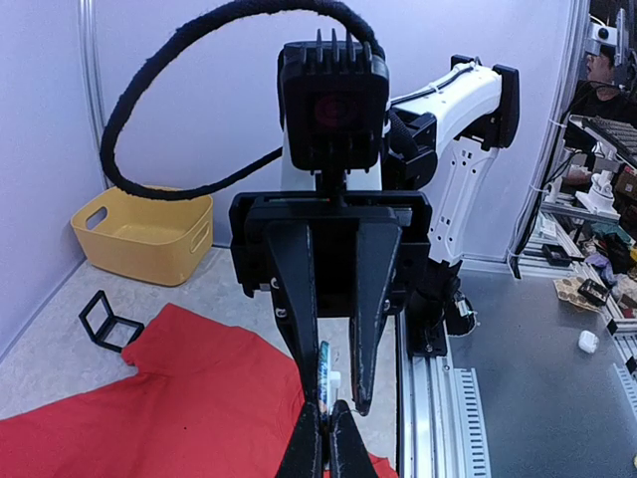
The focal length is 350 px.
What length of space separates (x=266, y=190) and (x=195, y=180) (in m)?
0.17

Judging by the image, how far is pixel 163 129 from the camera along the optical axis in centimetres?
71.8

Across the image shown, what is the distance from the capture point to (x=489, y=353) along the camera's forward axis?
55.4cm

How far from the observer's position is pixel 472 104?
0.34m

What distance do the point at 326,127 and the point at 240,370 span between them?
47.3cm

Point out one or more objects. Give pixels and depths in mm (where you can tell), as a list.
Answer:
- yellow basket (144, 234)
- small black frame stand (110, 321): 560 mm
- round white disc brooch (325, 367)

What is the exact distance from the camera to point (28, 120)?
494 mm

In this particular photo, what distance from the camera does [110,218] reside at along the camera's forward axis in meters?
0.77

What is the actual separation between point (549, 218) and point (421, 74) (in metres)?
0.71

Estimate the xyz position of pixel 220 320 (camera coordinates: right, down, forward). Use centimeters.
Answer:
(-17.6, 14.3, 60.1)

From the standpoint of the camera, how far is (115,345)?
1.721 feet

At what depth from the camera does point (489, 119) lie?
15.75 inches

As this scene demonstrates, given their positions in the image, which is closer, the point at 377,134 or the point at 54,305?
the point at 377,134

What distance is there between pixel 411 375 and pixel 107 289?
60.8 centimetres

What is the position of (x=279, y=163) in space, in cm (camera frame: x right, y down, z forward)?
(-8.4, -15.9, 72.4)

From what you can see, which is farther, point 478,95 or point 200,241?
point 200,241

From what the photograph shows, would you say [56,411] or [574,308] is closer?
[56,411]

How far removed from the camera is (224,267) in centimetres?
72.6
